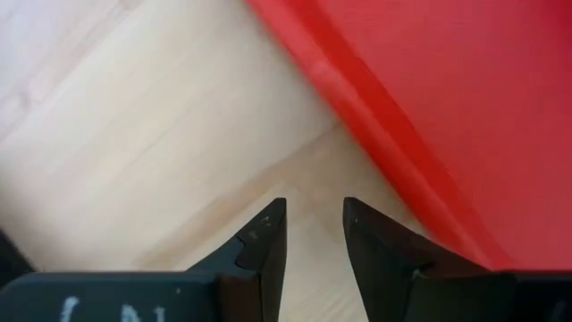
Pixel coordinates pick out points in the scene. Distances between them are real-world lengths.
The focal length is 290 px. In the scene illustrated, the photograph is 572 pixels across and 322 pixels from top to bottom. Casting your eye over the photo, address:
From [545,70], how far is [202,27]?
0.144 m

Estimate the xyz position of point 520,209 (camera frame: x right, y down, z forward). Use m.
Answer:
(0.100, 0.020, 0.123)

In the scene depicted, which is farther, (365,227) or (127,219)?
(127,219)

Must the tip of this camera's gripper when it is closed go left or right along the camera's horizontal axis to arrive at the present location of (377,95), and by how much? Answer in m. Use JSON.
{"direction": "right", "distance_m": 0.027}

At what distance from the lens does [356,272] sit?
9.2 centimetres

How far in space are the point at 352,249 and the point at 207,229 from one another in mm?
70

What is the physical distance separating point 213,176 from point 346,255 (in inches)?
2.74

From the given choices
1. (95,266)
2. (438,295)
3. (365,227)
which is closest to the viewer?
(438,295)

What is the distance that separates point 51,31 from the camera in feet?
0.427

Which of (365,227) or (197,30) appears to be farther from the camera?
(197,30)

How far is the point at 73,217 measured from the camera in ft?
0.450

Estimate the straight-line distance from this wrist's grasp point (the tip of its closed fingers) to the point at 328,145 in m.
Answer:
0.032

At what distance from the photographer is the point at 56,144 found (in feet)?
0.442

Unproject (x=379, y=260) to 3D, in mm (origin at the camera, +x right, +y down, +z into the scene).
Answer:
(23, 25, 73)

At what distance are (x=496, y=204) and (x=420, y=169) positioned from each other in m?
0.037

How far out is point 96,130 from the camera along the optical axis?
0.436 feet

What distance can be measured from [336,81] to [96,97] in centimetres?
10.9

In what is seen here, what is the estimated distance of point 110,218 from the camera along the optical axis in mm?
136

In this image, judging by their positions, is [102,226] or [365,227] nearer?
[365,227]

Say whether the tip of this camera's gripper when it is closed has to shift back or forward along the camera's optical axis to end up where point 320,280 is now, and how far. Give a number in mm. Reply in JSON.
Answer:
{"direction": "forward", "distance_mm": 22}

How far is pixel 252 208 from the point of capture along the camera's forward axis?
0.131 m

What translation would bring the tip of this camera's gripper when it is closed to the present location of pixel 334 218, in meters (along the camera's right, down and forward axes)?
(0.010, 0.005, 0.019)

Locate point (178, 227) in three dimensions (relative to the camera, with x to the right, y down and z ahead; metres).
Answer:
(-0.051, 0.030, 0.134)

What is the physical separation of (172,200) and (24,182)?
0.074m

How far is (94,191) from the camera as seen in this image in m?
0.136

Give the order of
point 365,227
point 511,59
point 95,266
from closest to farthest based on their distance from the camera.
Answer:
1. point 365,227
2. point 511,59
3. point 95,266

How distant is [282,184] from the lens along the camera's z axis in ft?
0.422
